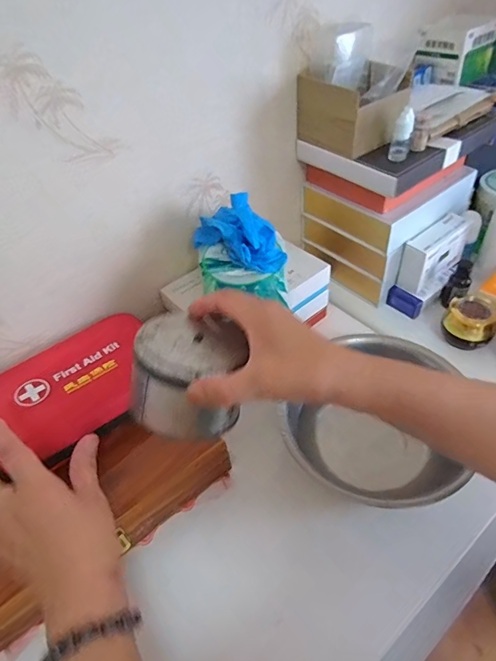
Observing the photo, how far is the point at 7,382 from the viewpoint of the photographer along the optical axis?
1.530 feet

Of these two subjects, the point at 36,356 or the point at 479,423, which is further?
the point at 36,356

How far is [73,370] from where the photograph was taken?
47.3 centimetres

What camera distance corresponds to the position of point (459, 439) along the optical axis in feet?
1.026

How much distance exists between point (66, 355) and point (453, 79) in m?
0.661

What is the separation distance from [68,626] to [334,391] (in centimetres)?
23.4

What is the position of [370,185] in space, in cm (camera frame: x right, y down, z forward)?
(15.2, -18.0, 53.4)

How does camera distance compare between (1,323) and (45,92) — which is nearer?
(45,92)

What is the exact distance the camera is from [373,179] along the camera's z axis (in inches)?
20.69

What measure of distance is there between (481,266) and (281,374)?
0.540 meters

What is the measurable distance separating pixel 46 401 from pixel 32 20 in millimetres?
337

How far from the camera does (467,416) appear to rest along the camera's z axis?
30.8cm

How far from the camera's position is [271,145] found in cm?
58.5

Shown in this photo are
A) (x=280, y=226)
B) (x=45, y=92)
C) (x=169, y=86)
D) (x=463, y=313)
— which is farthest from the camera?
(x=280, y=226)

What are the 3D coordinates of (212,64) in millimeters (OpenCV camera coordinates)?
(-38, -287, 466)

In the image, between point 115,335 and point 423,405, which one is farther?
point 115,335

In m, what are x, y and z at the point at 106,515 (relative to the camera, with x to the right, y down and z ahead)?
(-0.110, 0.143, 0.334)

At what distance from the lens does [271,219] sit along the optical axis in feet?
2.085

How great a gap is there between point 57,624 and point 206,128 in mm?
487

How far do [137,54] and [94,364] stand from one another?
31.5 cm

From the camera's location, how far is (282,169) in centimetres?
61.8

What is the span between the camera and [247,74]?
1.645 ft

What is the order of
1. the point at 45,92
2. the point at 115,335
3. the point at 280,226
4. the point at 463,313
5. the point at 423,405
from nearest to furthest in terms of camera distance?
the point at 423,405 → the point at 45,92 → the point at 115,335 → the point at 463,313 → the point at 280,226
